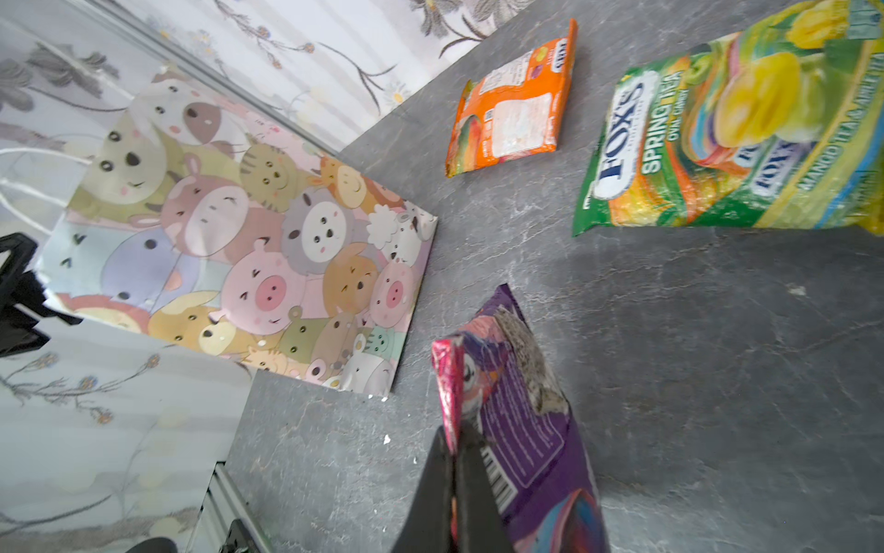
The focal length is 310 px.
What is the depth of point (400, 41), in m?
0.56
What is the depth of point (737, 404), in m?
0.16
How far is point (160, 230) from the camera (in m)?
0.20
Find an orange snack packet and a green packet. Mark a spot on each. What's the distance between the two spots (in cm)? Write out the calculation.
Orange snack packet: pixel (508, 123), depth ≈ 32.8 cm
Green packet: pixel (744, 129), depth ≈ 16.9 cm
Offset across the image ≈ 12.2 cm
Depth offset = 32.8 - 16.9 = 15.9 cm
Total distance = √(offset across the image² + depth offset²) = √(12.2² + 15.9²) = 20.0 cm
